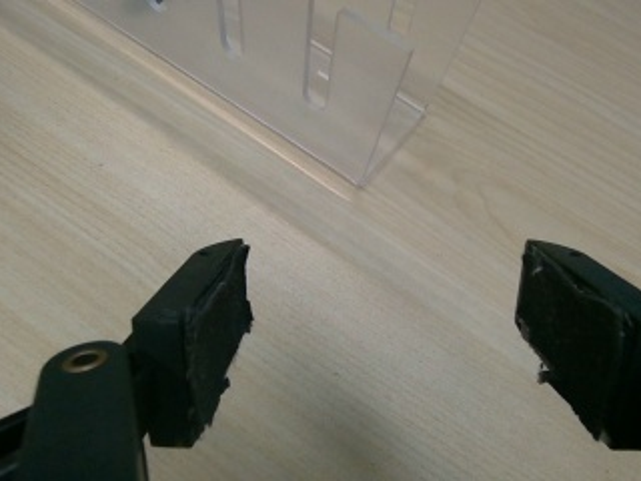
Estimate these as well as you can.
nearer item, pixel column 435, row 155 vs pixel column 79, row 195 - pixel column 79, row 195
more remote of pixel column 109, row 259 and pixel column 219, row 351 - pixel column 109, row 259
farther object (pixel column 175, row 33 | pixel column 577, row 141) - pixel column 577, row 141
